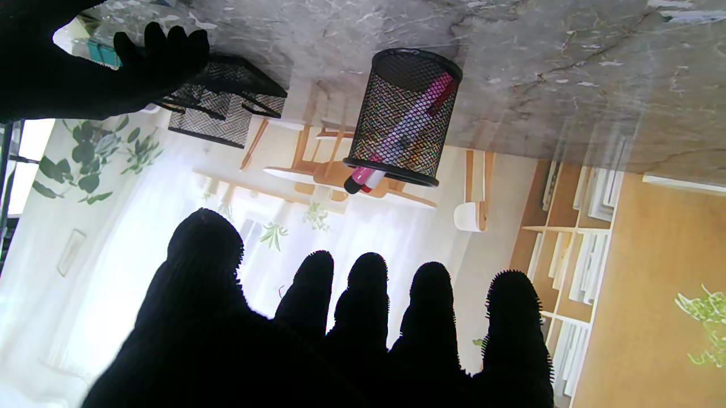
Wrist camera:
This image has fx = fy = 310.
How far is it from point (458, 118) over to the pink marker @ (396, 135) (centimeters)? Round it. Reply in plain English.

Around 16 cm.

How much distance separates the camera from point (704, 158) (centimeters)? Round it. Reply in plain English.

Roughly 31 cm.

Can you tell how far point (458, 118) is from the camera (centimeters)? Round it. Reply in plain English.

That's 38 cm.

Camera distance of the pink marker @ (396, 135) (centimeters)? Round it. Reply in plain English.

Maybe 26 cm.

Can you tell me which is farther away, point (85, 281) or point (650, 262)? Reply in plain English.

Point (85, 281), by depth.

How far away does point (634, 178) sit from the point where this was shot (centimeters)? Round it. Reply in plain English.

Approximately 43 cm.

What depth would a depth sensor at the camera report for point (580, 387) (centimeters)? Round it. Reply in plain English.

Roughly 39 cm from the viewpoint.

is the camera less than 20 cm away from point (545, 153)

No.

